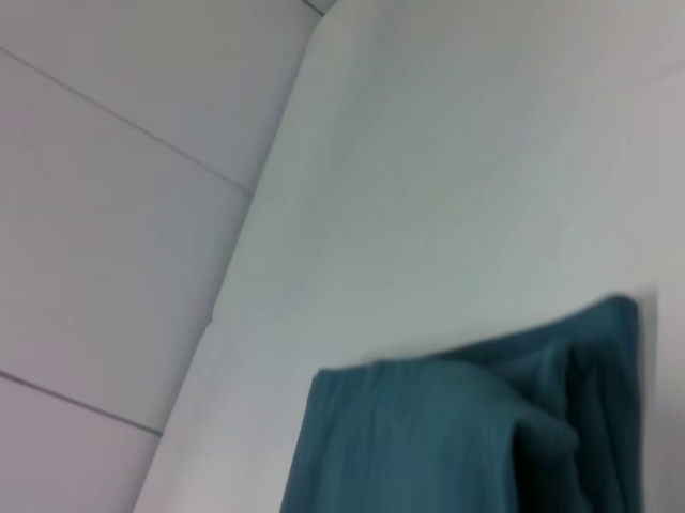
more distant: the spot at (584, 309) or the spot at (547, 174):
The spot at (547, 174).
distance from camera to the spot at (326, 121):
855 millimetres.
the spot at (113, 181) depth:
890 millimetres.
the spot at (432, 216) or the spot at (153, 485) in front:
The spot at (432, 216).
the spot at (508, 369) range from camera:
347 millimetres.
